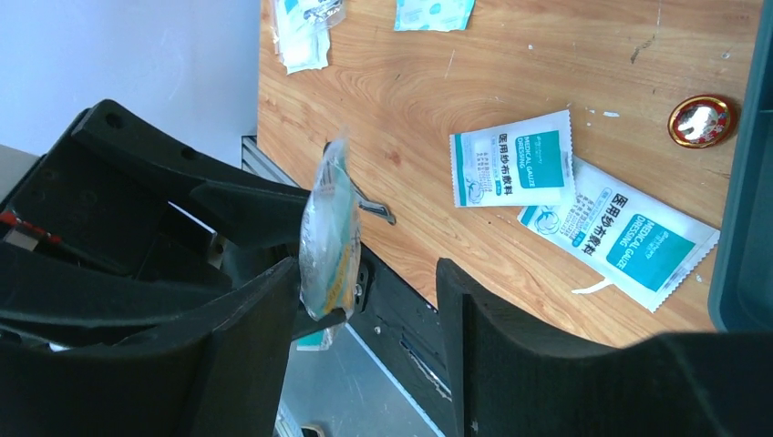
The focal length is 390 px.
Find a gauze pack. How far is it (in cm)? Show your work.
Position in the image: (643, 243)
Opposite edges: (591, 267), (642, 193)
Size in the image = √((642 - 591)² + (267 - 193)²) = 90 px
Physical size ≈ 5.5 cm
Depth = focal length × physical size / size in the image = 390 × 5.5 / 90 = 23.8 cm
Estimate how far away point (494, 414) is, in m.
0.07
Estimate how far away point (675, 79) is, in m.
0.20
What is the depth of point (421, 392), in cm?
40.7
